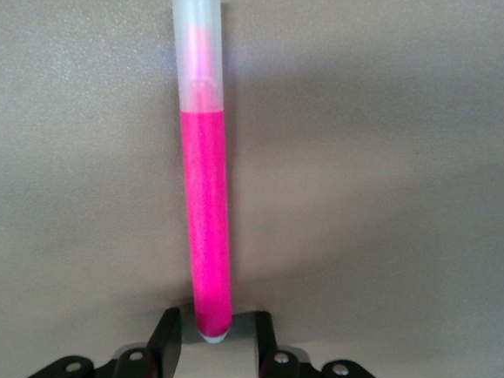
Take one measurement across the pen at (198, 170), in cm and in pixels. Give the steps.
True size ≈ 1.6 cm
Opposite edges: (183, 171), (226, 169)
Size in pixels = √((226 - 183)² + (171 - 169)²) = 43 px
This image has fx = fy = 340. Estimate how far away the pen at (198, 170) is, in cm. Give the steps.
Depth = focal length · true size / size in pixels = 340 · 1.6 / 43 = 12.7 cm
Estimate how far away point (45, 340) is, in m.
0.161
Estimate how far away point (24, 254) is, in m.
0.146
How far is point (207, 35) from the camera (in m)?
0.105
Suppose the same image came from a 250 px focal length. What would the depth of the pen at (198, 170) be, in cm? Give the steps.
Depth = focal length · true size / size in pixels = 250 · 1.6 / 43 = 9.3 cm
